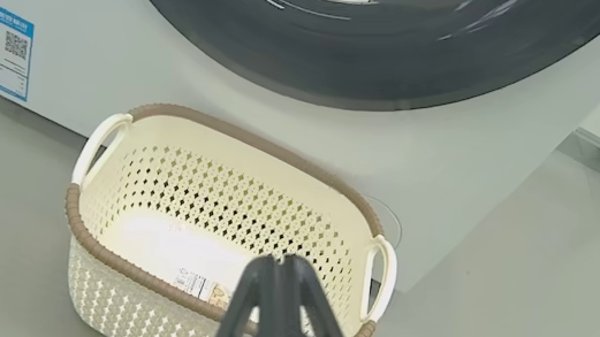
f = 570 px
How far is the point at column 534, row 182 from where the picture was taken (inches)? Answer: Its depth is about 44.4 in.
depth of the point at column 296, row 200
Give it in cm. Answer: 62.0 cm from the camera.
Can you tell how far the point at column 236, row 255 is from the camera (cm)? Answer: 65.3 cm, roughly.
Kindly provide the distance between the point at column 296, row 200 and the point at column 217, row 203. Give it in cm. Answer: I'd say 9.2 cm.
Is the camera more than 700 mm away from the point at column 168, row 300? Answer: no
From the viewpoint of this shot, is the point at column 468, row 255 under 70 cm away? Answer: no
